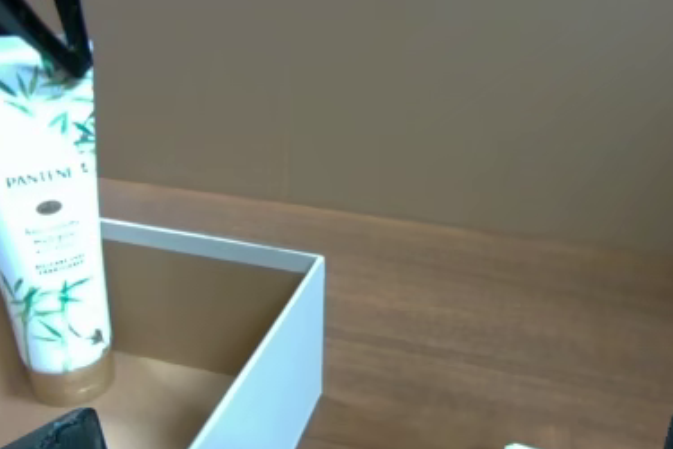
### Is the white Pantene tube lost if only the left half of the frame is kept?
No

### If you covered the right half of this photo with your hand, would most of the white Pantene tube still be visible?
Yes

